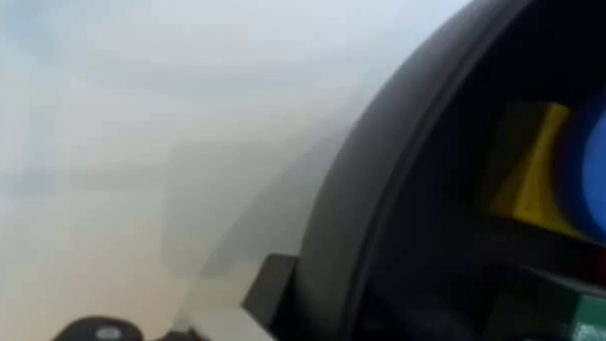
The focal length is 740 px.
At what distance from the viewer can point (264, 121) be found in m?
0.20

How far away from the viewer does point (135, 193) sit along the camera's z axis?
19.1 centimetres

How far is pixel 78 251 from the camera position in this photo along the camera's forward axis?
0.19 meters

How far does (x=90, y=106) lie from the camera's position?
18.8cm

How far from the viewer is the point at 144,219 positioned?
7.54 inches

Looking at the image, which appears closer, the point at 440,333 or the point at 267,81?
the point at 440,333

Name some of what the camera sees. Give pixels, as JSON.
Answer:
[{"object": "bowl", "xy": [379, 163]}]

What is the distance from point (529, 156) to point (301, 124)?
2.20 inches

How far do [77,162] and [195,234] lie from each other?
37 millimetres

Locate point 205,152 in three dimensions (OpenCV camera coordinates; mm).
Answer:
(-26, -5, 196)

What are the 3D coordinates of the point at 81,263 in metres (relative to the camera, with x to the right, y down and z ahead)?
(-0.058, 0.024, 0.187)

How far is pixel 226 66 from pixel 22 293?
3.17 inches

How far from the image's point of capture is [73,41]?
18.7 centimetres

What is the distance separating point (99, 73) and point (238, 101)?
38 mm

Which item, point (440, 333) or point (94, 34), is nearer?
point (440, 333)

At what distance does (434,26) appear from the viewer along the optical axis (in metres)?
0.21

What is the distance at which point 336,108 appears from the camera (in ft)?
0.67
